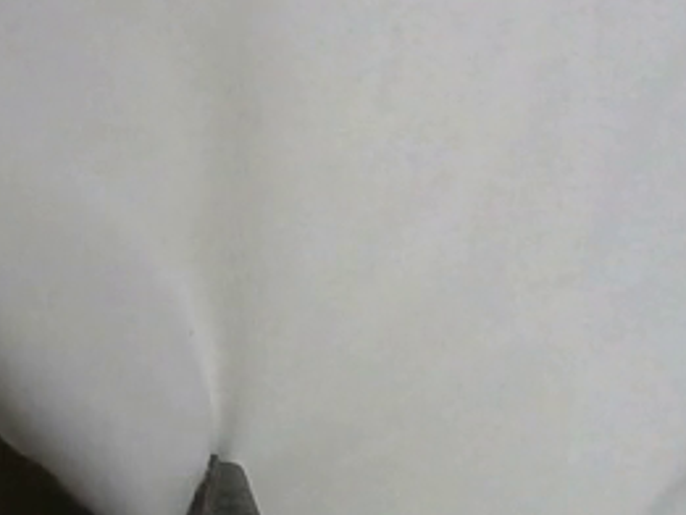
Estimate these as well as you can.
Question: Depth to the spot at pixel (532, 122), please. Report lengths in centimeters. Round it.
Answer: Maybe 18 cm.

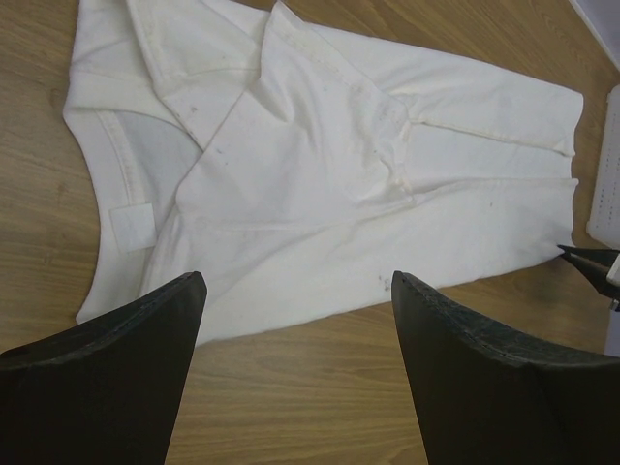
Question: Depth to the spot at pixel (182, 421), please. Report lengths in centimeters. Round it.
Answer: Maybe 29 cm.

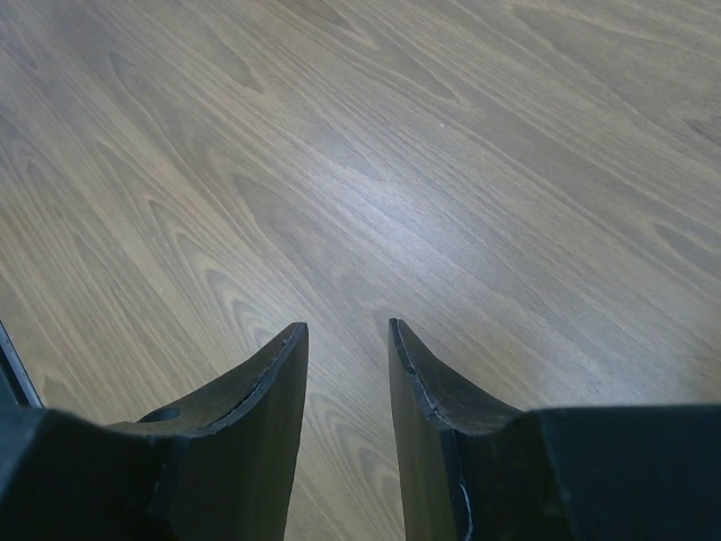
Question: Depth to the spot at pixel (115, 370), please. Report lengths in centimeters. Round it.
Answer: Maybe 35 cm.

